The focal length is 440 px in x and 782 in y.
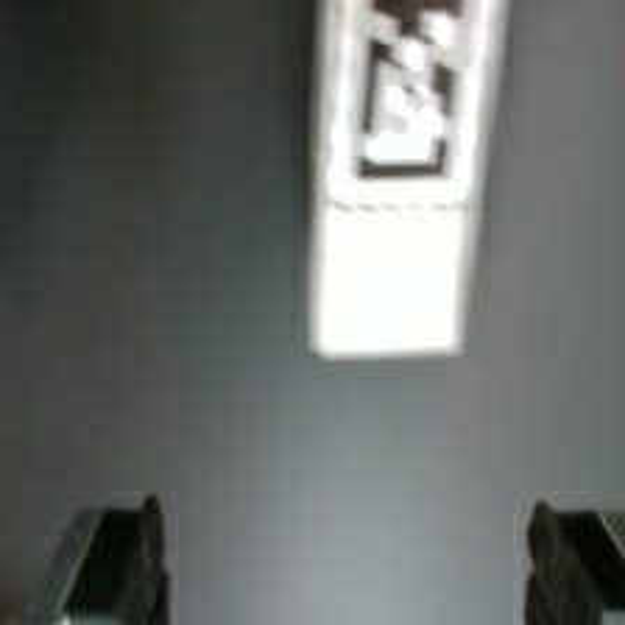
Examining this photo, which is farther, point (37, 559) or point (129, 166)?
point (37, 559)

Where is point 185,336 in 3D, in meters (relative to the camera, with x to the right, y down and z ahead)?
(-0.037, 0.004, 0.123)

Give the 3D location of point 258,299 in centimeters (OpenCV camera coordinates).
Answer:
(-1.6, -0.1, 12.2)

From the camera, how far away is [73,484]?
12.9 cm

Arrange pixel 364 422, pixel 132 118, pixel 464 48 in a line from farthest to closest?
1. pixel 364 422
2. pixel 132 118
3. pixel 464 48

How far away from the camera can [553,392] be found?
0.135m

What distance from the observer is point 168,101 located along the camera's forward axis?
110 mm

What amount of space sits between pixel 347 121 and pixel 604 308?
0.094 m

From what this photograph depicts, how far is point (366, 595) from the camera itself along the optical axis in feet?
0.476

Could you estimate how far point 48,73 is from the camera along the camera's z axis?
4.19 inches

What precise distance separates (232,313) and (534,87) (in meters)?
0.087

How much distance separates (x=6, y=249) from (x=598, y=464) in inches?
6.95

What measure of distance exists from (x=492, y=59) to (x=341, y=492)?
0.081 metres

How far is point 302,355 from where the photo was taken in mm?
126

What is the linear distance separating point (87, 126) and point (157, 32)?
22mm

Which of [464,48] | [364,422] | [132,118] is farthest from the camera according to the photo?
[364,422]

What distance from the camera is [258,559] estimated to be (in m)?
0.139

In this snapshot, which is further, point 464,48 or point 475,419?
point 475,419

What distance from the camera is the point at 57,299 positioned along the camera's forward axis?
11.8cm

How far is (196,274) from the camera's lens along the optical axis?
0.119 m

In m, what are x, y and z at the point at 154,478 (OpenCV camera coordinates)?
(-0.048, 0.028, 0.131)

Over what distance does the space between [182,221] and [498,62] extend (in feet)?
0.278

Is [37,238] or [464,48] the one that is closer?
[464,48]
